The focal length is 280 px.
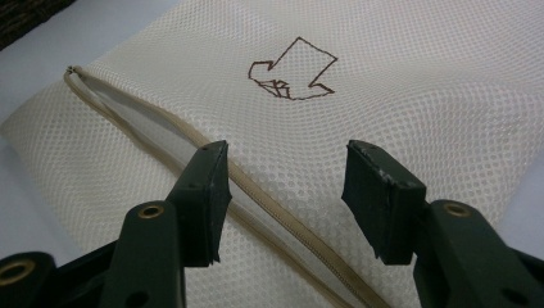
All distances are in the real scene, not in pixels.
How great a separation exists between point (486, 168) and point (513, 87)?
0.052 m

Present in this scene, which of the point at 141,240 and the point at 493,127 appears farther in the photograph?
the point at 493,127

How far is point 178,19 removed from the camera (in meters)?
0.240

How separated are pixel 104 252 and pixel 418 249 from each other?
8.1cm

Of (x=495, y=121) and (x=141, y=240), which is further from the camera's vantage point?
(x=495, y=121)

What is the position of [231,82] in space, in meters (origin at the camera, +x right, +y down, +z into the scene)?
(-0.027, -0.050, 0.196)

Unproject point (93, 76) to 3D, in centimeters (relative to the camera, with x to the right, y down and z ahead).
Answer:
(-12.2, -5.4, 18.9)

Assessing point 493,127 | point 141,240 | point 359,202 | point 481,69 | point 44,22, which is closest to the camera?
point 141,240

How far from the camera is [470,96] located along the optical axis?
0.149 metres

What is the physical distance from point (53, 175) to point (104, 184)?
37 mm

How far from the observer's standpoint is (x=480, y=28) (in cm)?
19.9

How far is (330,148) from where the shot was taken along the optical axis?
0.469 ft

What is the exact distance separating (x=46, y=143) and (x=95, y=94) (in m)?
0.045

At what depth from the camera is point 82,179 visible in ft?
0.577

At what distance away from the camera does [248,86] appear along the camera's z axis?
0.634 ft

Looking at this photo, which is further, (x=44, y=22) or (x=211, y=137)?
(x=44, y=22)

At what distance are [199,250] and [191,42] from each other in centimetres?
19.5

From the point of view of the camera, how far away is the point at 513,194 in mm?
147

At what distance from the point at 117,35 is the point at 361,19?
21.6 centimetres

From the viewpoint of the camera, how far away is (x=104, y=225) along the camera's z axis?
16.1cm

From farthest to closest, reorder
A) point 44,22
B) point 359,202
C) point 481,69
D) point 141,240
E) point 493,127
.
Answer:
point 44,22
point 481,69
point 493,127
point 359,202
point 141,240

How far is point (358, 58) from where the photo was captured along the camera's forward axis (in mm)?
200

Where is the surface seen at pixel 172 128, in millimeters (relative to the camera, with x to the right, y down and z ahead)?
(-54, -14, 154)
